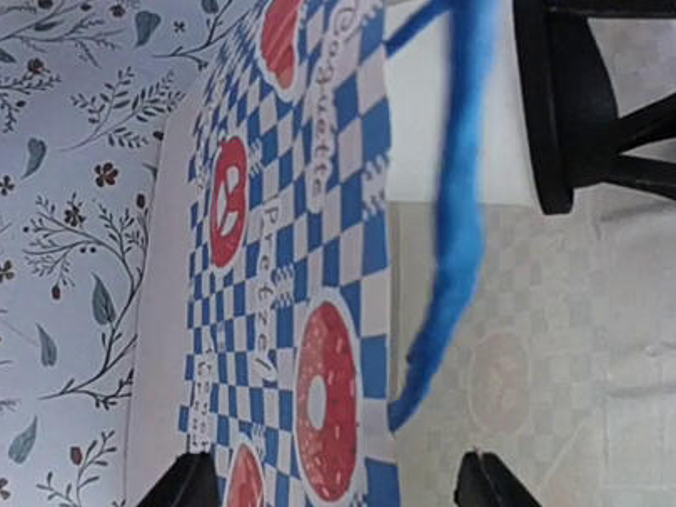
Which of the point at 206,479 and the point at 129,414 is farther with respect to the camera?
the point at 129,414

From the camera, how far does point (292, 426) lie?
0.12 metres

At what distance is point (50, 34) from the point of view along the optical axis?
34.4 cm

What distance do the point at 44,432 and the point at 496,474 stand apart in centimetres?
30.3

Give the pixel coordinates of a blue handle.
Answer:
(468, 134)

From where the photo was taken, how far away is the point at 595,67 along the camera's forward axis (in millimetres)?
146

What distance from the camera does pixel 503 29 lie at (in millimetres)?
144

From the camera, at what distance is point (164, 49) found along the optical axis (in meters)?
0.39

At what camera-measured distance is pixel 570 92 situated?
146 millimetres

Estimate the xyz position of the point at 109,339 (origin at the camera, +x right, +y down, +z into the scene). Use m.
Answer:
(-0.141, 0.056, 0.333)

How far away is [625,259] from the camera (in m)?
0.23

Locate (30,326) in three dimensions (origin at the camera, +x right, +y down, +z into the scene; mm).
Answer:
(-185, 48, 309)

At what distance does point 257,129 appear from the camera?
16.5 cm

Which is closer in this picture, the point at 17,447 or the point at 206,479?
the point at 206,479

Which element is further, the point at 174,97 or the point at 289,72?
the point at 174,97

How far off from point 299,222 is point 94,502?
277 millimetres

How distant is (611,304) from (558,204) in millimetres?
100

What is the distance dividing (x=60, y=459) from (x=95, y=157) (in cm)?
19.4
